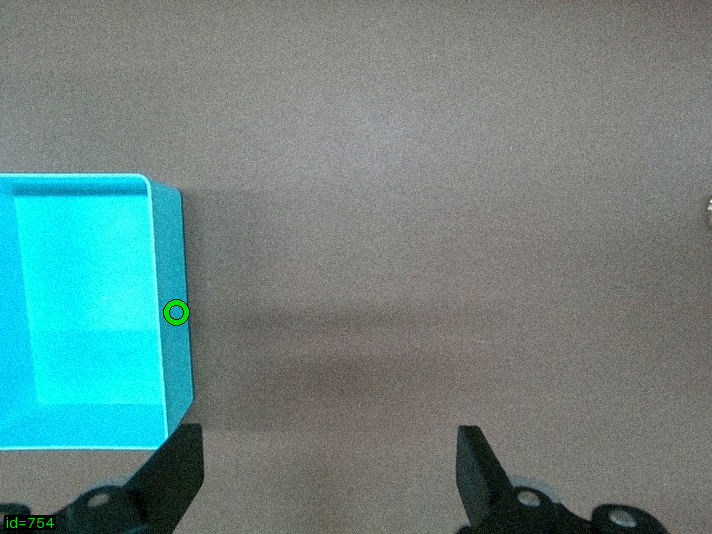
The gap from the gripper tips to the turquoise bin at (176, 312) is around 428 mm.
